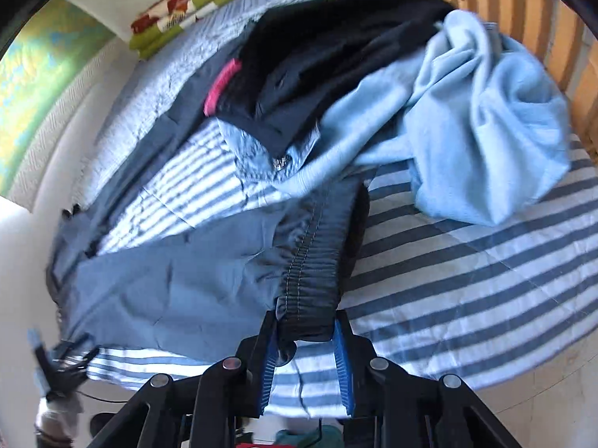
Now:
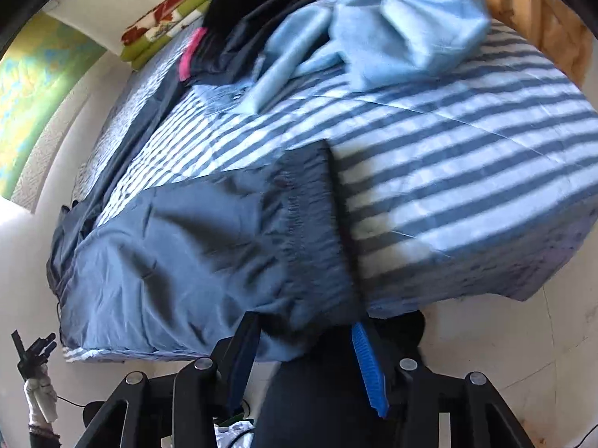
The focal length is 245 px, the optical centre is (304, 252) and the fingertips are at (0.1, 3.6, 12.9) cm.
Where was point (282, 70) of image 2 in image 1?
[341, 156]
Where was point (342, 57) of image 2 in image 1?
[413, 162]
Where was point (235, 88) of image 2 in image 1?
[274, 152]
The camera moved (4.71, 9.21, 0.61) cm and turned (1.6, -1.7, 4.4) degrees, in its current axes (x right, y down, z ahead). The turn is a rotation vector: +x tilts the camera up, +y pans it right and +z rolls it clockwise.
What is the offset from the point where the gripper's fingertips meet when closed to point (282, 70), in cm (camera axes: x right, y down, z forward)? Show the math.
Match in image 1: (341, 156)
Lens distortion: too large to triangulate
Estimated depth ≈ 17.0 cm
Right of the camera ≈ -1.9 cm
Down from the camera ≈ -16.1 cm
From the fingertips = (right, down, depth) − fingertips = (-1.9, -16.1, 17.0) − (0.1, 3.6, 12.9) = (-2.0, -19.7, 4.1) cm
Is that point where the fingertips would close? no
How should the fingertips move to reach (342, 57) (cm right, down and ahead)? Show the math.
Match in image 1: (413, 162)
Lens distortion: too large to triangulate
Estimated depth ≈ 15.0 cm
Right of the camera ≈ 3.1 cm
Down from the camera ≈ -16.0 cm
From the fingertips = (right, down, depth) − fingertips = (3.1, -16.0, 15.0) − (0.1, 3.6, 12.9) = (3.0, -19.6, 2.1) cm
Is that point where the fingertips would close? no
